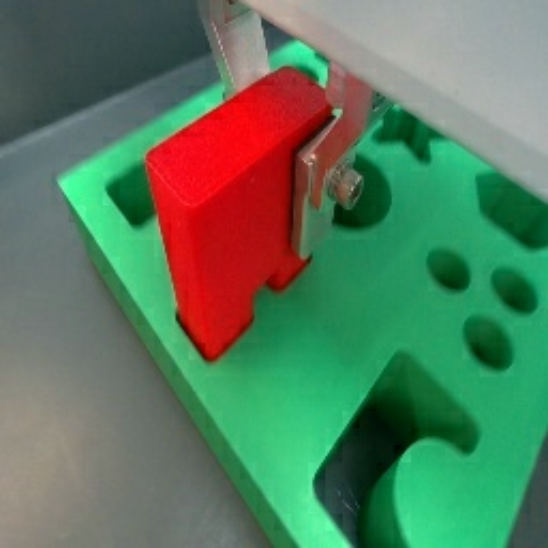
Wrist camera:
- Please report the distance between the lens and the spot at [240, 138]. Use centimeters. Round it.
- Approx. 11 centimeters
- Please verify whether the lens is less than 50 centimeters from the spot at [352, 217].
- Yes
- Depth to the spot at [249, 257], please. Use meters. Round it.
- Approx. 0.13 meters
